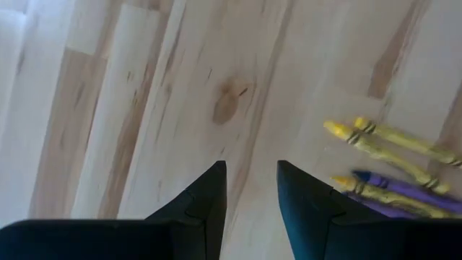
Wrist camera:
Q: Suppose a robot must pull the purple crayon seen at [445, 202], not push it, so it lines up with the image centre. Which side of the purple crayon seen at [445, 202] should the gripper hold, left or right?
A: left
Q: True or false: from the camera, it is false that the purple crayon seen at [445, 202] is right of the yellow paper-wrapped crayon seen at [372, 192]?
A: false
